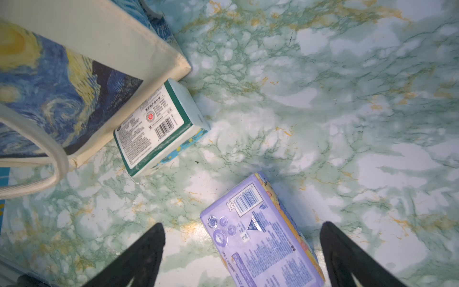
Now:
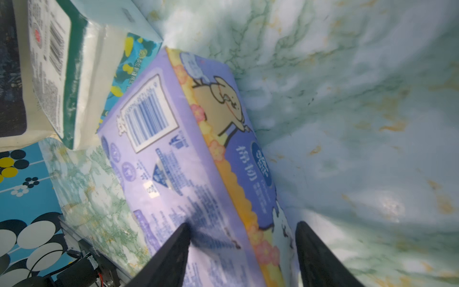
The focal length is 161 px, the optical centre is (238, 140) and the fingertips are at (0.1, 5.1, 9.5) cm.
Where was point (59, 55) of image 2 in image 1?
[165, 131]
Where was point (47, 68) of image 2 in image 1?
[149, 132]
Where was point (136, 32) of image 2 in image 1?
[203, 127]
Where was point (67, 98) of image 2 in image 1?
[155, 149]
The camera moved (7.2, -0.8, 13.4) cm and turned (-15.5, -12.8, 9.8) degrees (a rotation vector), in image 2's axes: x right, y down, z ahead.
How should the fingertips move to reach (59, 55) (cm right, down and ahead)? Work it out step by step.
In image 1: (165, 131)
Lens distortion: small
Corrected for the turn = (165, 131) rotated by (15.5, 12.8, -9.8) degrees = (199, 97)
Parallax in x = 199 - 59 = 140 px
Pixels from centre = 199 - 238 = -39 px
Depth = (focal length · move right - pixels from centre · move ahead) / parallax = (161 · 7.2 - (-39) · 13.4) / 140 = (1159.2 - (-522.6)) / 140 = 1681.8 / 140 = 12.0 cm
Right of the camera ≈ -13.4 cm
Down from the camera ≈ -5.9 cm
From the fingertips = (right, down, depth) - fingertips = (-13.4, -5.9, 12.0) - (0.1, 5.1, 9.5) = (-13.5, -11.0, 2.5) cm
Between the fingers? no
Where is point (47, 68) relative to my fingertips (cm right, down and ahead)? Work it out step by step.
In image 1: (149, 132)
Lens distortion: small
Corrected for the turn = (149, 132) rotated by (15.5, 12.8, -9.8) degrees = (185, 101)
Parallax in x = 185 - 47 = 138 px
Pixels from centre = 185 - 238 = -53 px
Depth = (focal length · move right - pixels from centre · move ahead) / parallax = (161 · 7.2 - (-53) · 13.4) / 138 = (1159.2 - (-710.2)) / 138 = 1869.4 / 138 = 13.5 cm
Right of the camera ≈ -16.1 cm
Down from the camera ≈ -5.7 cm
From the fingertips = (right, down, depth) - fingertips = (-16.1, -5.7, 13.5) - (0.1, 5.1, 9.5) = (-16.2, -10.8, 4.0) cm
Between the fingers? no
